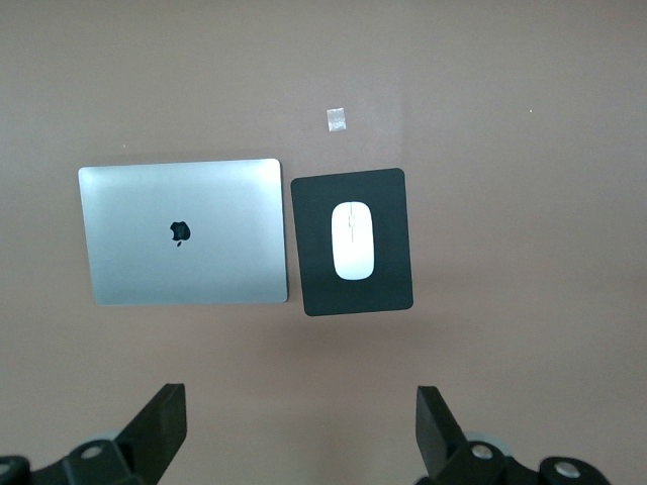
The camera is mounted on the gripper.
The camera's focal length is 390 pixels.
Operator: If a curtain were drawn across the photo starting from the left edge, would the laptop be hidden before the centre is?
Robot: yes
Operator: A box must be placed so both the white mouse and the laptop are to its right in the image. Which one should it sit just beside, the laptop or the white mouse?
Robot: the laptop
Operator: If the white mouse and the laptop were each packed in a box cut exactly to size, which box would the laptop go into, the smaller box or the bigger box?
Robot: the bigger box
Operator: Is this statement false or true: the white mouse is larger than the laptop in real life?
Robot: false
